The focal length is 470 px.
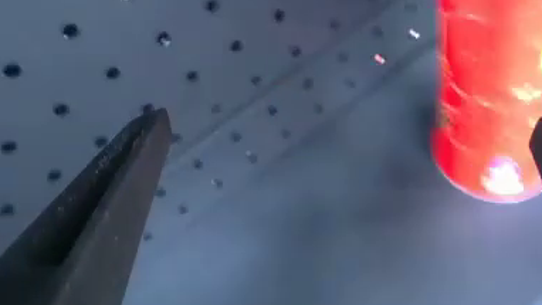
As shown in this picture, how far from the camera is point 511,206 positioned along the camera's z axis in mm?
227

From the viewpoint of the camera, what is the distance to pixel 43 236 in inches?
3.39

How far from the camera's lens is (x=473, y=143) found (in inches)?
8.23

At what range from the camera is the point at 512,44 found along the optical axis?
16.3 centimetres

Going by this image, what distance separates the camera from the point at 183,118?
231 millimetres
